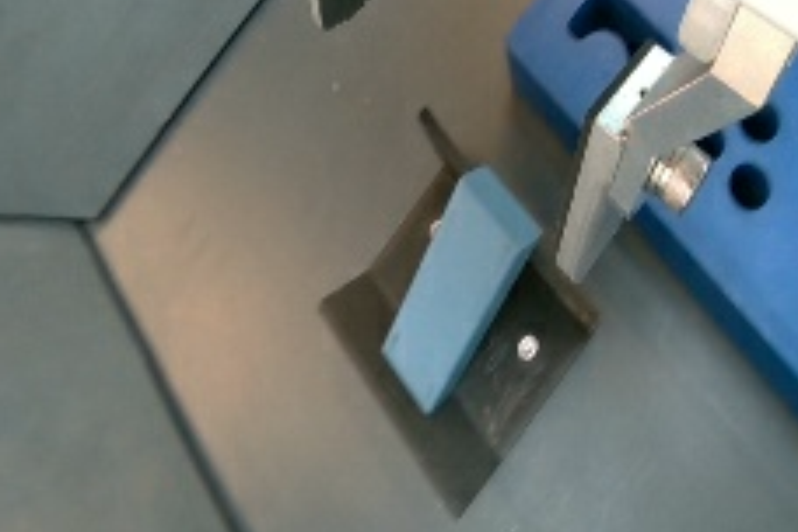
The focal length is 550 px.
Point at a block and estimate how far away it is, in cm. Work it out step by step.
Location: (481, 243)
Endpoints: (418, 272), (496, 311)
Size in the image = √((496 − 418)² + (311 − 272)²) = 87 px
Real size ≈ 4.5 cm
Depth = focal length × real size / size in the image = 550 × 4.5 / 87 = 28.4 cm
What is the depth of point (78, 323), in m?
0.376
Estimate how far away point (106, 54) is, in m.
0.389
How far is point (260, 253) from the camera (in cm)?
37.9
